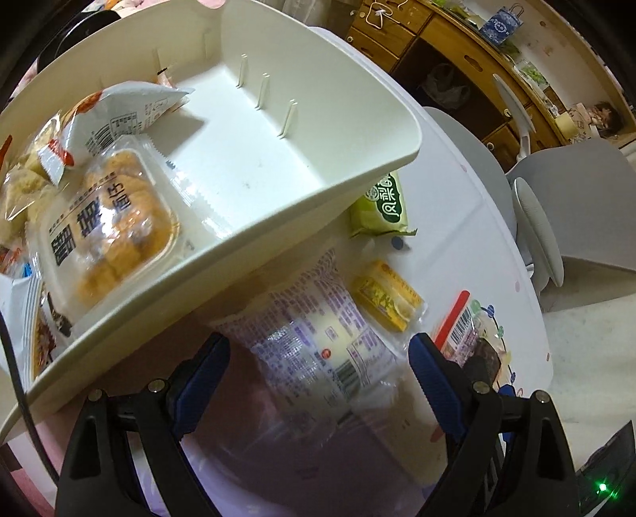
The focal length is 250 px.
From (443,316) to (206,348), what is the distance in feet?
0.524

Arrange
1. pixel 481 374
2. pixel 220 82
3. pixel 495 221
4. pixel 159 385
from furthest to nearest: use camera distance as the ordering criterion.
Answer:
pixel 495 221, pixel 220 82, pixel 481 374, pixel 159 385

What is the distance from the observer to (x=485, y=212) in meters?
0.209

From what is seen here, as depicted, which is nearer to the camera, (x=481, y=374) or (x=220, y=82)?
(x=481, y=374)

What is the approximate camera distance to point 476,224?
7.86 inches

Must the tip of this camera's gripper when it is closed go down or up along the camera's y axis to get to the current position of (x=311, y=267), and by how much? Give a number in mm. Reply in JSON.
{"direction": "up", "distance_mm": 36}

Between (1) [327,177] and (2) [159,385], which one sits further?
(1) [327,177]

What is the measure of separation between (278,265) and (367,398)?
0.325ft

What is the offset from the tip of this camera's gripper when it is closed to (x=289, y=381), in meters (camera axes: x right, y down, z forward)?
(-0.015, 0.028, -0.004)

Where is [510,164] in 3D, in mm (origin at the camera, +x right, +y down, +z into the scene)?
(752, -409, 664)

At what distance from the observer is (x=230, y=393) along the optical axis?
0.117m

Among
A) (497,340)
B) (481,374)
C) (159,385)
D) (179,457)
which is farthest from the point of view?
(497,340)

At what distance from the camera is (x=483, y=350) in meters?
0.156

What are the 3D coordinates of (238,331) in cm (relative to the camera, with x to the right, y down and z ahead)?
(-4.1, 3.3, 12.2)

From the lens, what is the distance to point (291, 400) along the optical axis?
0.125m

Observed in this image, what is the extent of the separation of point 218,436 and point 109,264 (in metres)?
0.108

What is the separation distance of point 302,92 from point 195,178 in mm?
84

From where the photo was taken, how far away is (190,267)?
0.046 m

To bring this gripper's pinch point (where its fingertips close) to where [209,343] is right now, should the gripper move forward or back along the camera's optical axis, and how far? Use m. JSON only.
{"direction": "back", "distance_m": 0.036}

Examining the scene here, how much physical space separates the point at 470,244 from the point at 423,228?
2.30 inches

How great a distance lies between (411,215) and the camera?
0.175 meters

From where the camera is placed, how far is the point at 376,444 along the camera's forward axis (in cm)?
13.2

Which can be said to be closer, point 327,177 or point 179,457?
point 179,457

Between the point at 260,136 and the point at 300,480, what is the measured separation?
0.767ft

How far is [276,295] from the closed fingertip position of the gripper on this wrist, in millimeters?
30

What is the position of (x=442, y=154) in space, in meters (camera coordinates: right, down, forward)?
(0.129, -0.119, 0.208)

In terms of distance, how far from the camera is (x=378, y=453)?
0.131m
